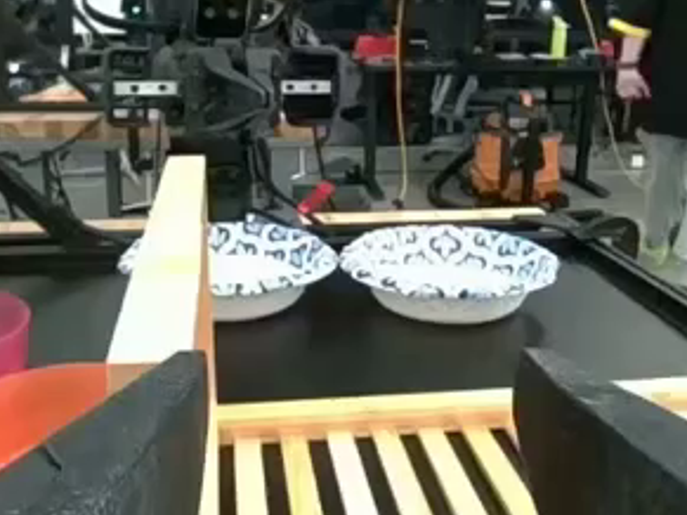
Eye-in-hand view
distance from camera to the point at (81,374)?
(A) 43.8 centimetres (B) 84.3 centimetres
(A)
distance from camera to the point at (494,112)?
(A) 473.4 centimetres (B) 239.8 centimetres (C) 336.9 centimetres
(A)
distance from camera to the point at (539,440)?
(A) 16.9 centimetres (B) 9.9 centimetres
(B)
